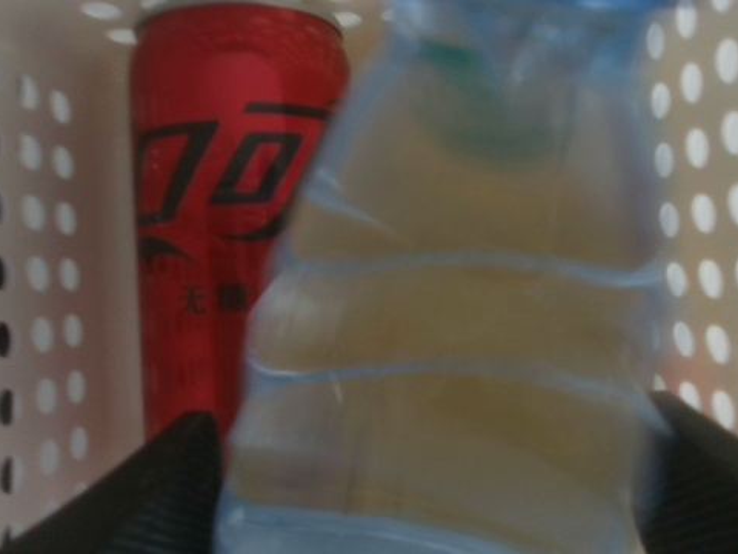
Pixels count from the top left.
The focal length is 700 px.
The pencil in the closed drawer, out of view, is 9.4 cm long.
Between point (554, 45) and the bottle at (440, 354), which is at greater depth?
point (554, 45)
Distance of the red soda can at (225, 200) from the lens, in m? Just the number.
0.188
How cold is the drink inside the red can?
I can't tell the drink's temperature from a photo.
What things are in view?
There is a clear bottle, a red can with black Chinese characters, a pale basket with holes, and dark gripper fingers.
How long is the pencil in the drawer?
The pencil in the drawer is 9.4 cm long.
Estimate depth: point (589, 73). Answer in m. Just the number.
0.232
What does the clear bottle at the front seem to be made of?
Clear plastic.
